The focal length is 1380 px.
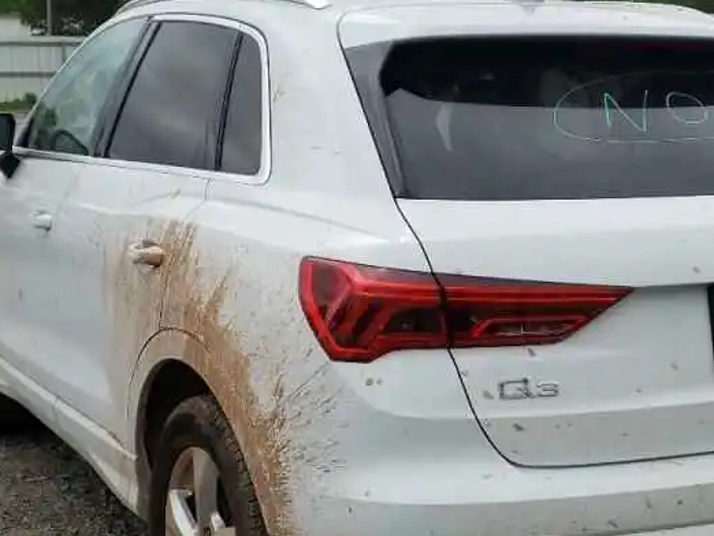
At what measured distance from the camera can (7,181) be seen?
487 cm

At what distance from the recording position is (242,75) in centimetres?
345

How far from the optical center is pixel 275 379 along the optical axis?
274cm

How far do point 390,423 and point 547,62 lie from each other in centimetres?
97

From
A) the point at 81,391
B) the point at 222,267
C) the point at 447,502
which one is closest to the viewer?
the point at 447,502

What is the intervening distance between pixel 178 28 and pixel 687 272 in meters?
1.88

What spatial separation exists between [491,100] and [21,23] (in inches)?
3223

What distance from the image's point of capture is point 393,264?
260cm

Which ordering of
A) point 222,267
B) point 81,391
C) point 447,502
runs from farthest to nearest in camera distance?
point 81,391 > point 222,267 > point 447,502

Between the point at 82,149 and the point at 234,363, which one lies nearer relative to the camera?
the point at 234,363

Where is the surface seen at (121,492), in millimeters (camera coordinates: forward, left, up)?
(3713, 630, -603)

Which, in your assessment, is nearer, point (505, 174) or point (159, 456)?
point (505, 174)

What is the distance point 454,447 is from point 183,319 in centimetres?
86

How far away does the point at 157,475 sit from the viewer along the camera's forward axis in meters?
3.35

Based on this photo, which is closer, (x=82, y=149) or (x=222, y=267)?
(x=222, y=267)

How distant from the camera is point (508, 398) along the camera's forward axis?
8.44ft

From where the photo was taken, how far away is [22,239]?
4.60 meters

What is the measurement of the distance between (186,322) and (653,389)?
3.56 feet

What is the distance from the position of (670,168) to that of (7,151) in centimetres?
266

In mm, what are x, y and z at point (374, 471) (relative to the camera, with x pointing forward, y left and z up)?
(2574, -32, -381)

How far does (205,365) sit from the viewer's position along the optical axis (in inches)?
119

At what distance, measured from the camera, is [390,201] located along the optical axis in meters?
2.73

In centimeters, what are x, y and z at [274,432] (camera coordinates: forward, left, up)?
(274, 16, -33)
